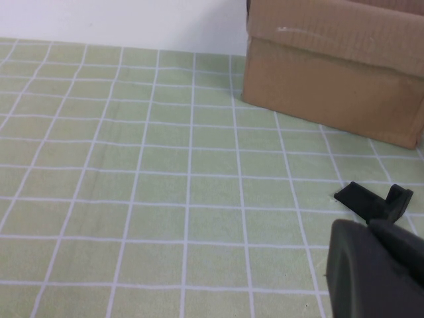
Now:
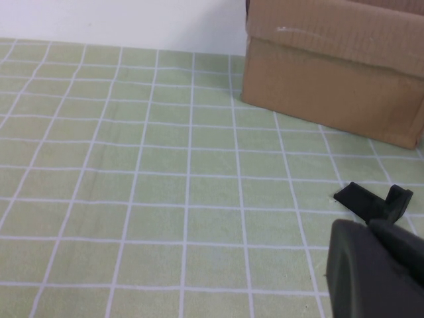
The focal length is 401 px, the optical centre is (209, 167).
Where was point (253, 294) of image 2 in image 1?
[254, 293]
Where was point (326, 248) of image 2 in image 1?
[326, 247]
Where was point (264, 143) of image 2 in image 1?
[265, 143]
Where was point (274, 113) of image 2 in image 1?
[275, 113]
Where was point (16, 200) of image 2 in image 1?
[18, 199]
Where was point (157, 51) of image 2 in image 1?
[158, 51]
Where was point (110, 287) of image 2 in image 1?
[111, 285]
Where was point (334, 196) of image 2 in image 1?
[334, 196]
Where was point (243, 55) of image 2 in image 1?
[244, 55]
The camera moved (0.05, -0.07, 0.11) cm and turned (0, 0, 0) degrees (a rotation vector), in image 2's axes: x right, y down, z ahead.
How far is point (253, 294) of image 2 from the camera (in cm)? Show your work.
Same point in image 1: (254, 293)
Lens distortion: small
Without the rotation = (254, 293) rotated by (0, 0, 0) degrees = (254, 293)
Disparity in x = 254 - 253 = 1 px, too small to triangulate
Depth by eye: about 29.0 cm
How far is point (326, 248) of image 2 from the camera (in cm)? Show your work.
Same point in image 1: (326, 247)
Lens distortion: small
Without the rotation = (326, 247) rotated by (0, 0, 0) degrees = (326, 247)
Disparity in y = 247 - 248 = -1 px, too small to triangulate
Depth by eye: about 32.4 cm
